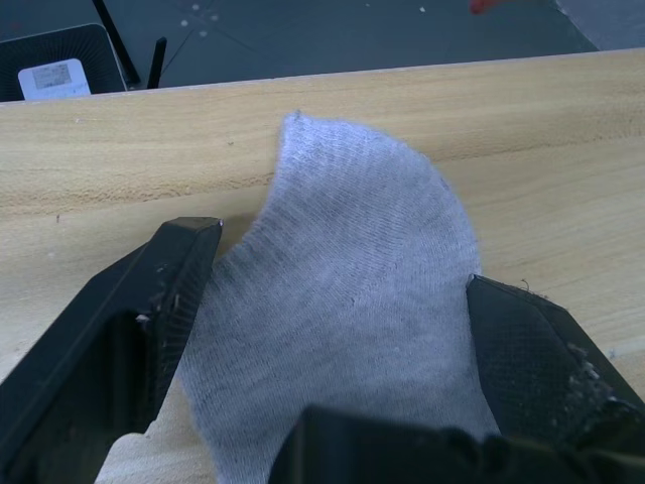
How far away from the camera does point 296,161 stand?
0.11 metres

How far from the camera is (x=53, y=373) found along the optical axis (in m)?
0.05

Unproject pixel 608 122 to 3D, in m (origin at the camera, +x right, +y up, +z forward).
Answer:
(0.105, 0.044, 0.143)

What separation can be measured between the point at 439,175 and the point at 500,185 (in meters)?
0.02

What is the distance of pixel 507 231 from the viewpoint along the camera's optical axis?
0.403ft

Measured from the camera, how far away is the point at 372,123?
0.12 metres

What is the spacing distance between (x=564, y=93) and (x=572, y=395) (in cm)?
12.1

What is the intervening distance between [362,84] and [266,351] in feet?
0.28

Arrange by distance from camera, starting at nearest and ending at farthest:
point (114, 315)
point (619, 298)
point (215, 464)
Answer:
1. point (114, 315)
2. point (215, 464)
3. point (619, 298)

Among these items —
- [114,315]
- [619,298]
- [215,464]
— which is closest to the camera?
[114,315]

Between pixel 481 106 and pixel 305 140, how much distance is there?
0.06m

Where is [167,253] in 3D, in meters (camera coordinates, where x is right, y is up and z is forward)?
(-0.028, -0.002, 0.072)

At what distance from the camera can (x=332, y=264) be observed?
0.10m

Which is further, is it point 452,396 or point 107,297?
point 452,396

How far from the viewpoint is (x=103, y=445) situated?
6.2 cm

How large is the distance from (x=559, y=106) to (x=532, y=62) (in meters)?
0.02

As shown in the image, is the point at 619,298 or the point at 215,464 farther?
the point at 619,298

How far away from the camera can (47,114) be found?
0.367ft

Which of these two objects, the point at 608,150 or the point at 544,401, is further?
the point at 608,150

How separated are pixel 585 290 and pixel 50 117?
0.553 ft

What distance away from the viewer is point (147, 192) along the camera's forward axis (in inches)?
4.32

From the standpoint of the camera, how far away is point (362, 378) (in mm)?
94

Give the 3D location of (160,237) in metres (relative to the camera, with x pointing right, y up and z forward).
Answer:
(-0.030, 0.001, 0.076)
